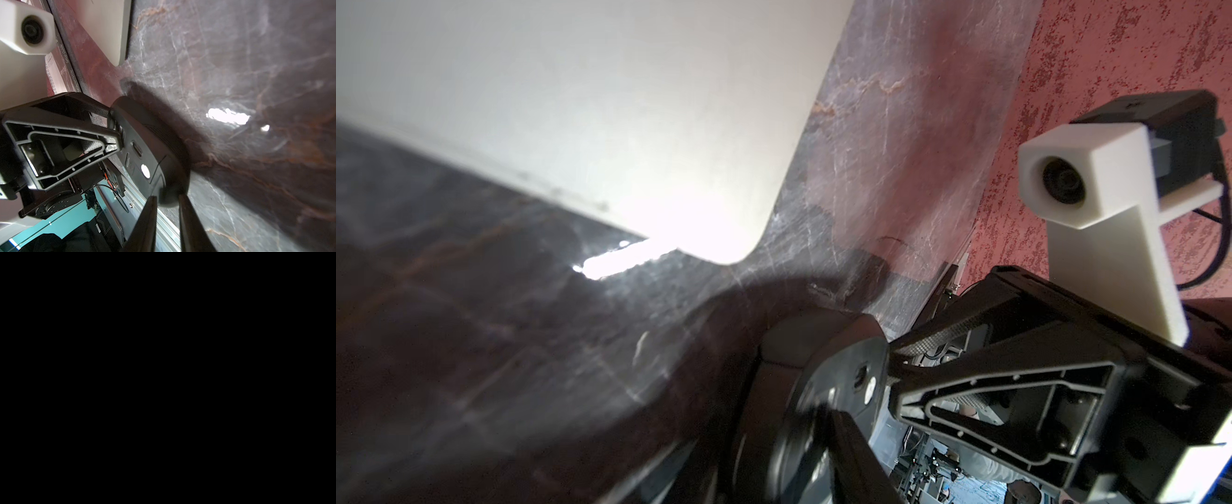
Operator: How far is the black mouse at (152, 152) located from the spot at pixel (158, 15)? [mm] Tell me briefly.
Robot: 79 millimetres
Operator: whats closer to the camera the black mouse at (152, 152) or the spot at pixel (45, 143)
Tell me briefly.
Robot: The black mouse at (152, 152).
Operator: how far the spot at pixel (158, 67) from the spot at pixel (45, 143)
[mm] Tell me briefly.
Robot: It's about 110 millimetres.
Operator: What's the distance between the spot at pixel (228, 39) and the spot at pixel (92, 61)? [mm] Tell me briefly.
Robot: 184 millimetres or so.
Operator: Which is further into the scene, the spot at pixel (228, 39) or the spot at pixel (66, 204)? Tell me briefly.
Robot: That would be the spot at pixel (66, 204).
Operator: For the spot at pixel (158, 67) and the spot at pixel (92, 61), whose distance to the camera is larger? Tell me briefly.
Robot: The spot at pixel (92, 61) is deeper.
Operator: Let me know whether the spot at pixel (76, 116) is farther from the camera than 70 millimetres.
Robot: yes
